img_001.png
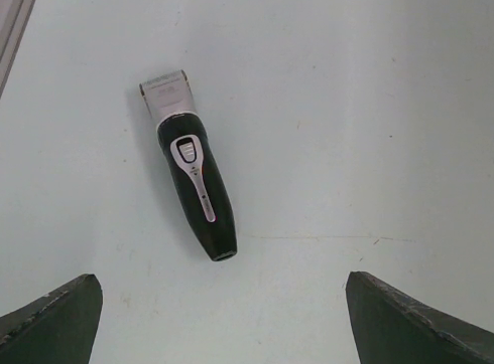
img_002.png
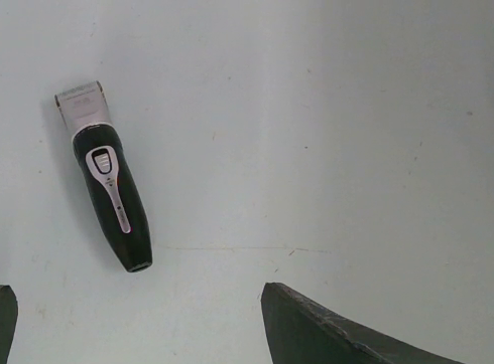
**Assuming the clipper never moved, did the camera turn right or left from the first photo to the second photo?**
right

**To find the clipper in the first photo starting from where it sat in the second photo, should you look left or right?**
right

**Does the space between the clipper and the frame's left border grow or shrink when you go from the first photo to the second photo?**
shrink

